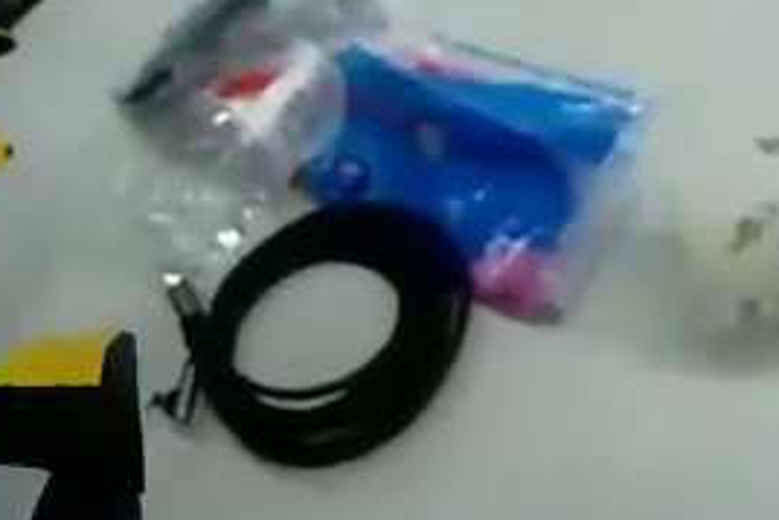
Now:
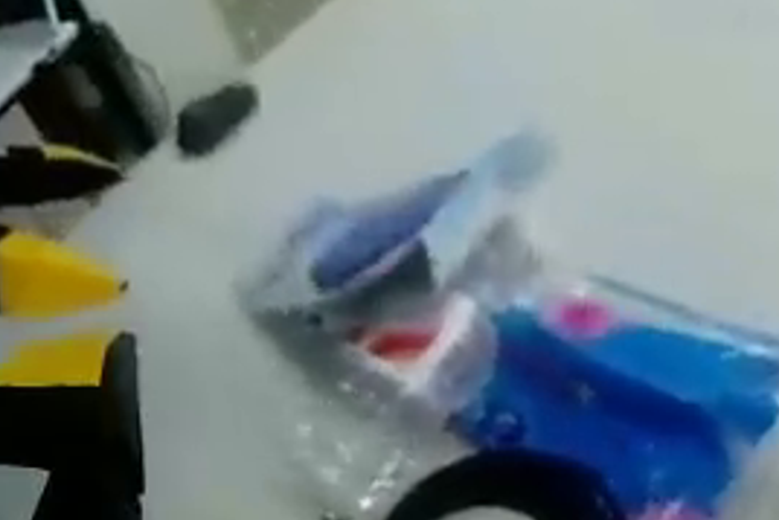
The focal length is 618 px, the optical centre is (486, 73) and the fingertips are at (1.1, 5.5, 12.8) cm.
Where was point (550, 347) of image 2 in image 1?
[396, 89]
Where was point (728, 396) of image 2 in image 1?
[571, 130]
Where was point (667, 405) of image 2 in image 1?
[509, 140]
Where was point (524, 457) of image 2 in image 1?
[367, 209]
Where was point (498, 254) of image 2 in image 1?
[345, 12]
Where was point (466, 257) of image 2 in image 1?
[309, 8]
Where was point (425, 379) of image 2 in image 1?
[270, 122]
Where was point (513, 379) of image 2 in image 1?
[358, 124]
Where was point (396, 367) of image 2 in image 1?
[240, 108]
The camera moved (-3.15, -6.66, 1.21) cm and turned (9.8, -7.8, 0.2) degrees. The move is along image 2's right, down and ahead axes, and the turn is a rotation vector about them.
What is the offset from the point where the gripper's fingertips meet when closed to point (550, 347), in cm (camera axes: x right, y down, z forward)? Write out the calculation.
Same point in image 1: (396, 89)
Lens distortion: too large to triangulate
Estimated depth: about 23.9 cm
Right of the camera: about 2.7 cm
Down from the camera: about 11.5 cm
Offset = (right, down, depth) - fingertips = (2.7, 11.5, 23.9) - (1.1, 5.5, 12.8) = (1.6, 6.0, 11.1) cm
Between the fingers? no
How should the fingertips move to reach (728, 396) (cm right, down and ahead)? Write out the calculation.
Same point in image 1: (571, 130)
Lens distortion: too large to triangulate
Estimated depth: about 19.9 cm
Right of the camera: about 9.2 cm
Down from the camera: about 12.3 cm
Offset = (right, down, depth) - fingertips = (9.2, 12.3, 19.9) - (1.1, 5.5, 12.8) = (8.1, 6.8, 7.1) cm
Between the fingers? no
